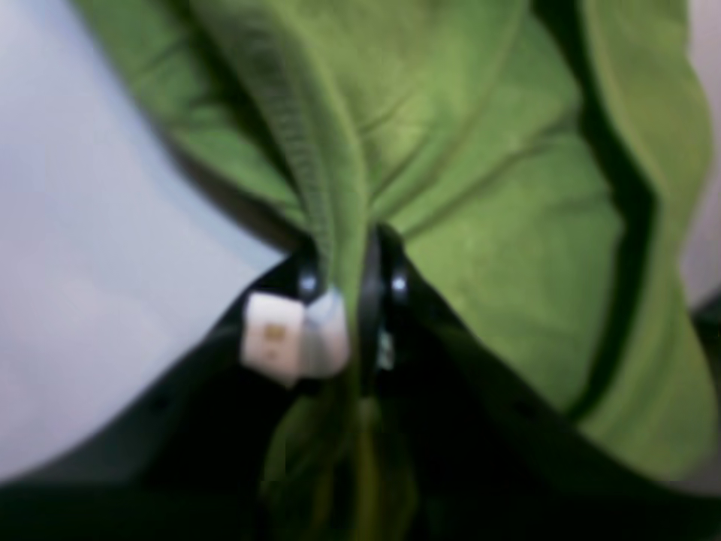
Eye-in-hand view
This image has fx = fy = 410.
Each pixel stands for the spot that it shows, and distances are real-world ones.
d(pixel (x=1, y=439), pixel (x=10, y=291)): 3cm.
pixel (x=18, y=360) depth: 8cm.
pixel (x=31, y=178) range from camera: 7cm.
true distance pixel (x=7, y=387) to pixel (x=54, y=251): 3cm.
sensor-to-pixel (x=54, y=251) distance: 8cm.
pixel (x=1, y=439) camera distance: 8cm.
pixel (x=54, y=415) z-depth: 8cm.
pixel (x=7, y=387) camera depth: 8cm.
